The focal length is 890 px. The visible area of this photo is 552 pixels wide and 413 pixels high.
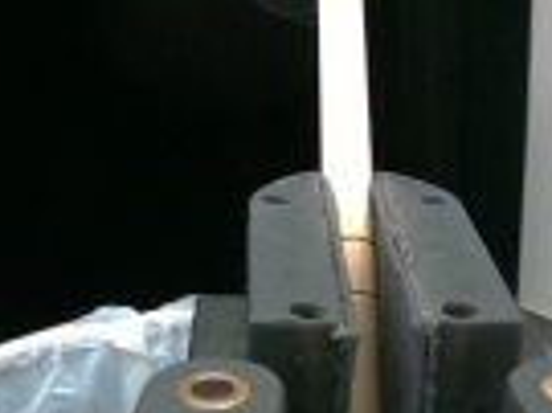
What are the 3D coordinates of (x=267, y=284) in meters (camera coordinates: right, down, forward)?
(-0.001, 0.007, 0.084)

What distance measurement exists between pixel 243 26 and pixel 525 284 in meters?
0.910

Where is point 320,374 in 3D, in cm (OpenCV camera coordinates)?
(0.4, 1.5, 7.8)

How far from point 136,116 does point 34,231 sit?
0.795ft

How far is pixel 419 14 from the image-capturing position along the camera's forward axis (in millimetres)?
1555

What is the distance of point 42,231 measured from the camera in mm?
1364

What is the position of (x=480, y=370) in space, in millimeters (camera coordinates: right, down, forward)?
(18, 14, 77)

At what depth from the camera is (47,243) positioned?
1372 mm

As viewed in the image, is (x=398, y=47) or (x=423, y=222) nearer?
(x=423, y=222)

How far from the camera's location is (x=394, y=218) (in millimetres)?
96

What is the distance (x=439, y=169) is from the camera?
1.649 meters

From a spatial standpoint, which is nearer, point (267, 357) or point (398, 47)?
point (267, 357)

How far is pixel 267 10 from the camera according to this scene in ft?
5.015

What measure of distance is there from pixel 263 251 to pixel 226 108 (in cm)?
145.2

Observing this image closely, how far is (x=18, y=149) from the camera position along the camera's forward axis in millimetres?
1312

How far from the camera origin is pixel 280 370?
78 mm

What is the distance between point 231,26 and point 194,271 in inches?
16.92

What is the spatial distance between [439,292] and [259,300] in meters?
0.016

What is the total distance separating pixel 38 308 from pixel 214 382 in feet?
4.518

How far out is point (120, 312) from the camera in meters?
0.324
